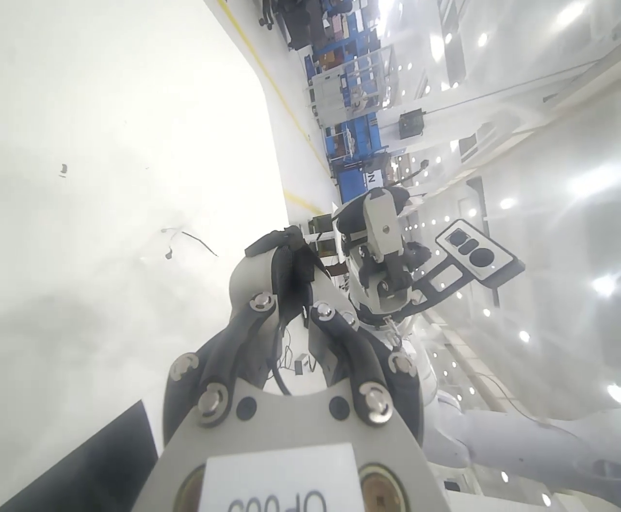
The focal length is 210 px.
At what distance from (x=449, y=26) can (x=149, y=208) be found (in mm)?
7052

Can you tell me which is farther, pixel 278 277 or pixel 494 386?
pixel 494 386

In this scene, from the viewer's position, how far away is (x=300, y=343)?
2265mm

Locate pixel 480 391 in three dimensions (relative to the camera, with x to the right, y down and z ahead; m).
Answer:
(3.891, 2.920, 4.626)

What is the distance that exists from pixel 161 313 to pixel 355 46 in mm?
5995

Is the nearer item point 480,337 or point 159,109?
point 159,109

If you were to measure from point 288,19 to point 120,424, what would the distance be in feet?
14.259

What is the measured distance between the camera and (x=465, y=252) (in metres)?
0.215

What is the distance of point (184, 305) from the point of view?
265 mm

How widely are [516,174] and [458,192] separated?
4.421ft

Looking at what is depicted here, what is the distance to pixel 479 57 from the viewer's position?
4.271 meters

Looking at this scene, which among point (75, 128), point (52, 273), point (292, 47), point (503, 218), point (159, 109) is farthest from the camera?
point (503, 218)

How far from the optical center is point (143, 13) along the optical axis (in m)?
0.272

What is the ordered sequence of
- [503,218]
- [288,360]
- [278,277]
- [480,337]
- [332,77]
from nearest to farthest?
[278,277]
[288,360]
[332,77]
[503,218]
[480,337]

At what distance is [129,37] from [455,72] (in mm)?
6739

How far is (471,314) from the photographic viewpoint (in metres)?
5.623

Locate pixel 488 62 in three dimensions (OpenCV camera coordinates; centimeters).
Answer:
(368.1, -371.2, 418.5)

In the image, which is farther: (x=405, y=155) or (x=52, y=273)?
(x=405, y=155)

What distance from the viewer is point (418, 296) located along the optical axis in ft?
0.836

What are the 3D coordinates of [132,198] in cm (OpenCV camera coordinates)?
(-17.3, -5.9, 22.5)

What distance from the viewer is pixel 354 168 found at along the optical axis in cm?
571.2

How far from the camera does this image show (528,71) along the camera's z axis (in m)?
3.817

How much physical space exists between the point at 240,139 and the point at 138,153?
0.846 feet
